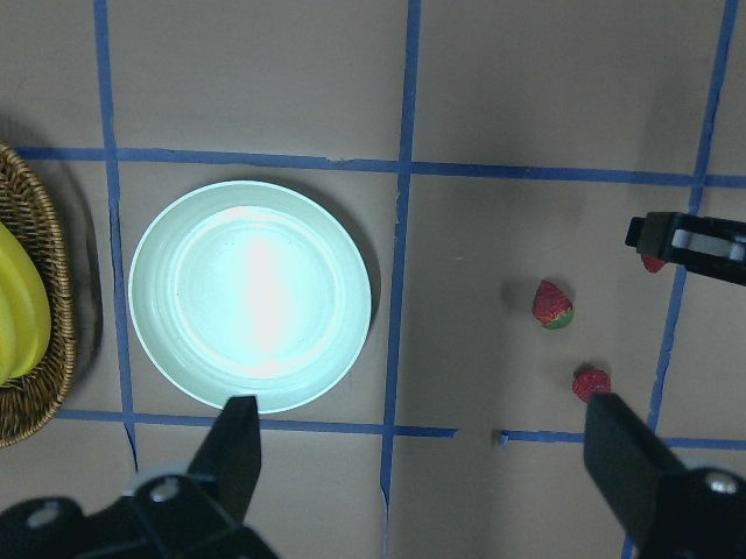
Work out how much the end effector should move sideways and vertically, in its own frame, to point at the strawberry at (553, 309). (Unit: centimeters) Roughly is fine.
right by 12 / down by 4
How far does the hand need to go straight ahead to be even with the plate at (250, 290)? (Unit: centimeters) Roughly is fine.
30
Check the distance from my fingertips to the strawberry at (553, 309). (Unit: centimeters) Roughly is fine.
31
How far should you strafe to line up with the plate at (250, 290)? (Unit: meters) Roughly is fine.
left by 0.13
